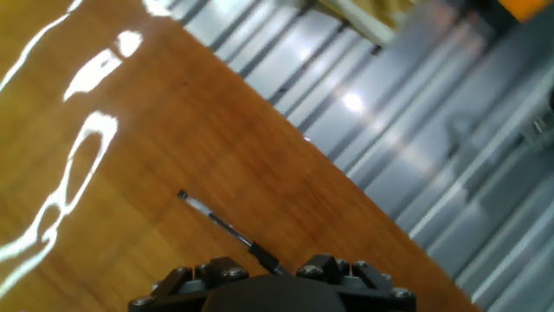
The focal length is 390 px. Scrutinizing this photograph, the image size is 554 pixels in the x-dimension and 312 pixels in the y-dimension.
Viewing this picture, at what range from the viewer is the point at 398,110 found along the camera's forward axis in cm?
38.8

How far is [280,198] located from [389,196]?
0.11 m

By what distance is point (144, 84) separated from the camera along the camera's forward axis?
0.39m

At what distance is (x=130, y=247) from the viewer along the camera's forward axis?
37.2cm

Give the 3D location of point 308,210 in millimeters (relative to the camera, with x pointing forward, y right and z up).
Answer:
(374, 28, -55)

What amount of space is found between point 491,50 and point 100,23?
0.39 m

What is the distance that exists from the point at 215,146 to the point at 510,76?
0.984ft

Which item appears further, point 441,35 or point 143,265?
point 441,35

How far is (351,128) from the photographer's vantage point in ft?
1.27

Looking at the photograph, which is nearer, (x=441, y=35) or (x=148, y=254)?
(x=148, y=254)

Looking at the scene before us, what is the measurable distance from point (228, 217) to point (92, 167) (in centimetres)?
14.0

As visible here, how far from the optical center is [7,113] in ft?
1.26

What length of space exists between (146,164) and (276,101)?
0.462 ft

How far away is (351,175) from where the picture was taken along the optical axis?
1.249 ft

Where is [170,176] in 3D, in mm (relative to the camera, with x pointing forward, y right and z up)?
(379, -105, -23)

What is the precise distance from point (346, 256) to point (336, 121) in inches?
5.12

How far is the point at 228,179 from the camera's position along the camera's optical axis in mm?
379

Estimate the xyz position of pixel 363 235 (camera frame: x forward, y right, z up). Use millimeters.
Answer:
(371, 80, -78)

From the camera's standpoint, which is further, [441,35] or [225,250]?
[441,35]

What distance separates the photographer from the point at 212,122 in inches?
15.14

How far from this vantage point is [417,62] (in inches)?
15.47
